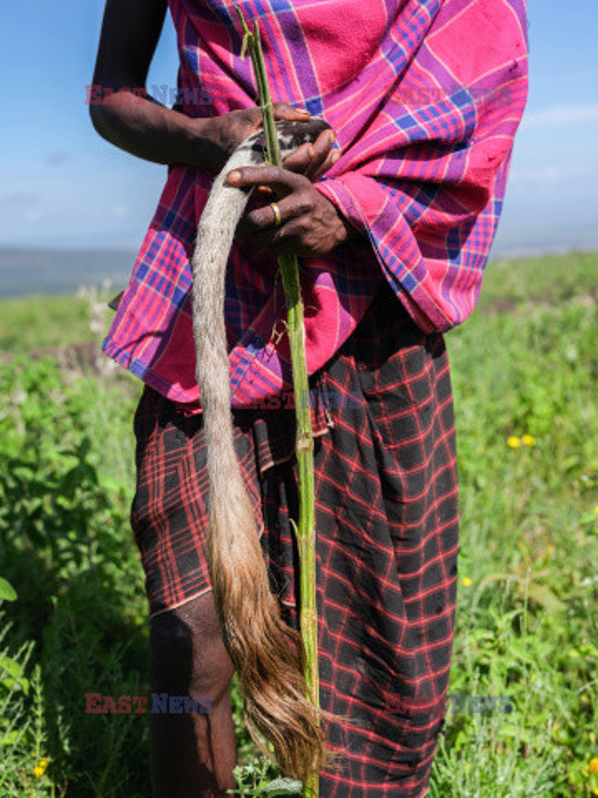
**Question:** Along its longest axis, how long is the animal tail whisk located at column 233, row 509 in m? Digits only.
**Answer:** 0.76

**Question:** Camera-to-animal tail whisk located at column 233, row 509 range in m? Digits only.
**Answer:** 1.47

